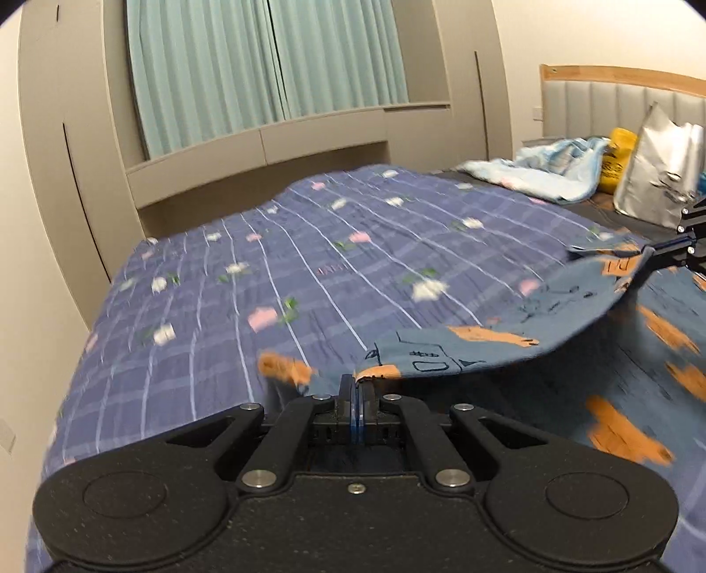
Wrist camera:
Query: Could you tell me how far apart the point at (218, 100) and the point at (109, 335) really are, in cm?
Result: 175.9 cm.
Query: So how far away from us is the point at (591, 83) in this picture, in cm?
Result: 104.4 cm.
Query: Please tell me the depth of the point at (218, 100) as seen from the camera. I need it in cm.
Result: 161.1 cm.
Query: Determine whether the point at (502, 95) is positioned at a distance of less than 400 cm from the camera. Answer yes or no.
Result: Yes.
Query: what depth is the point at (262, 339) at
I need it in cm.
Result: 41.4 cm.
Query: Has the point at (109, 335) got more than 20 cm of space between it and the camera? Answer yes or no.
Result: Yes.
